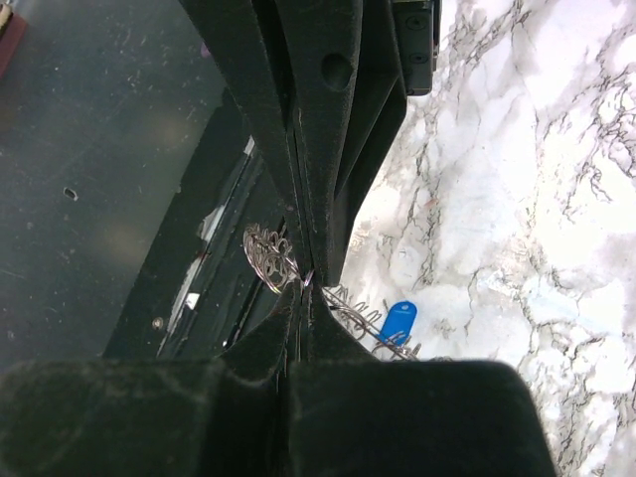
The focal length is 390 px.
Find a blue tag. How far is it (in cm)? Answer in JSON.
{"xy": [402, 313], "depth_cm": 32.9}
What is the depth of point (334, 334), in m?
0.096
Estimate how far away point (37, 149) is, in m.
0.475
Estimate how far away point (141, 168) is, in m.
0.428
